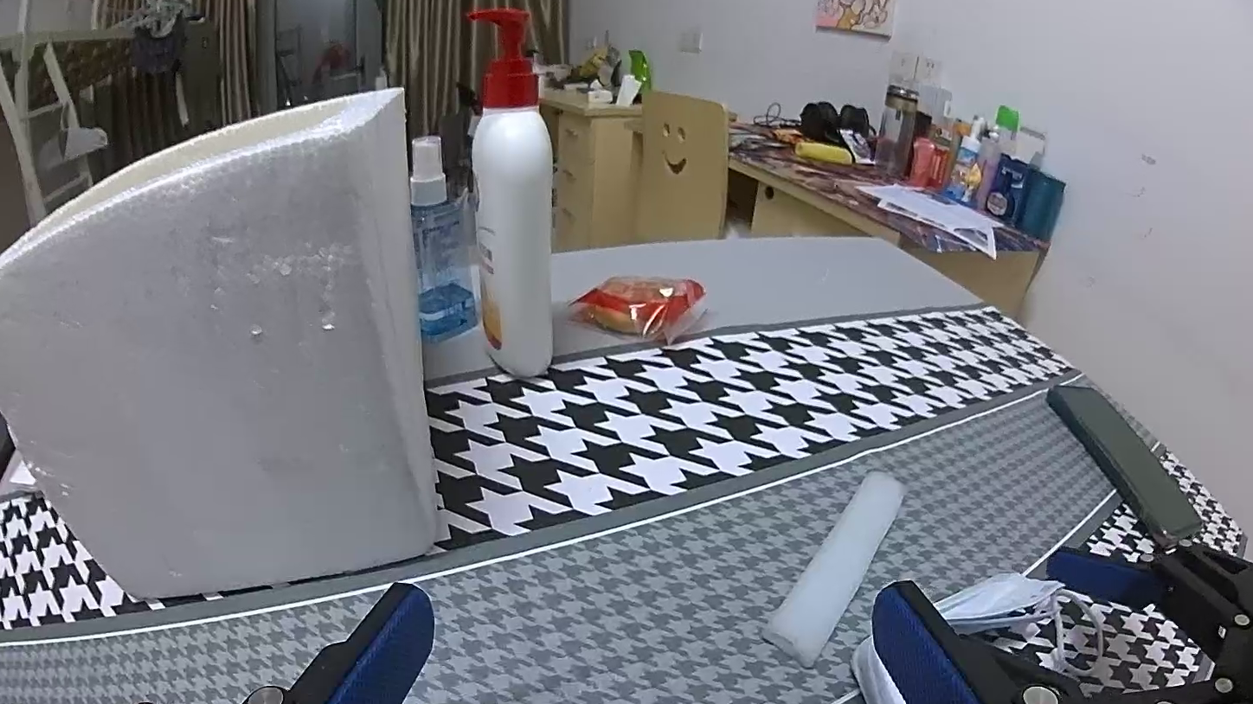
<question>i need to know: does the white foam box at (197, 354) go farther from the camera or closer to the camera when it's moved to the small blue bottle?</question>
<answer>farther</answer>
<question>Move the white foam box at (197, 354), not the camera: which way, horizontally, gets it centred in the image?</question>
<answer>right</answer>
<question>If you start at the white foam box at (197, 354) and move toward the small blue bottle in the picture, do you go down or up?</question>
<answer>up</answer>
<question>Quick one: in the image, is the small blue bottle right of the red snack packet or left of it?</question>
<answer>left</answer>
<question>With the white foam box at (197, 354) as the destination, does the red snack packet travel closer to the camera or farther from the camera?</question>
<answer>closer</answer>
